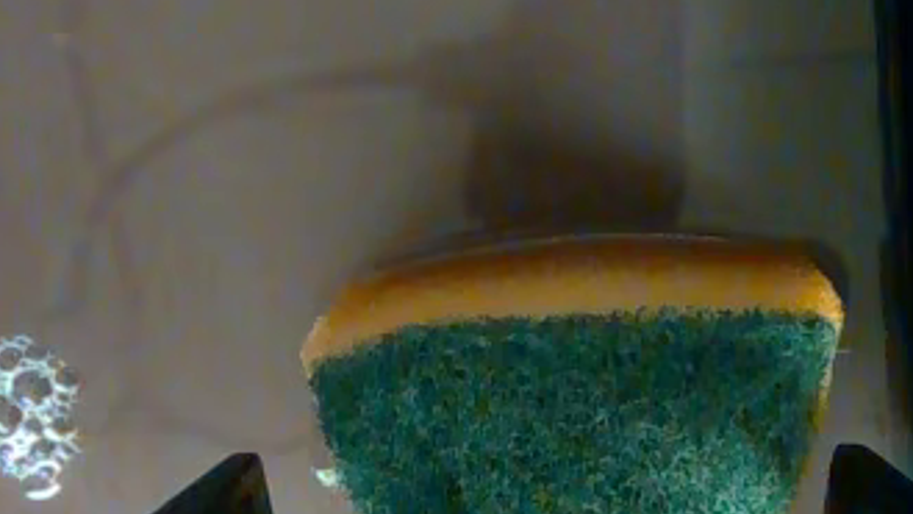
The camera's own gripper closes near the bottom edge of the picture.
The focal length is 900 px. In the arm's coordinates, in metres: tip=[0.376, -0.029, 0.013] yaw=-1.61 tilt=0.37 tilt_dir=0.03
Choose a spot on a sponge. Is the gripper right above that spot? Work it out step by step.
Sponge: at (567, 384)
Going straight down, the gripper lands at: (549, 498)
Gap right in the image: about 0.001 m
Gap up in the image: about 0.015 m
Image right, in the arm's axes = (cos(yaw), sin(yaw)) = (cos(-1.61), sin(-1.61)) = (-0.039, -0.999)
Image up, in the arm's axes = (-sin(yaw), cos(yaw)) = (0.999, -0.039)
Move = gap right * image right + gap up * image up = 0.001 * (-0.039, -0.999) + 0.015 * (0.999, -0.039) = (0.015, -0.002) m
New position = tip + move = (0.376, -0.029) + (0.015, -0.002) = (0.391, -0.031) m
Length of the move = sqrt(0.015^2 + (-0.002)^2) = 0.015 m
Lined up (within 0.02 m)? 0.015 < 0.02, so yes
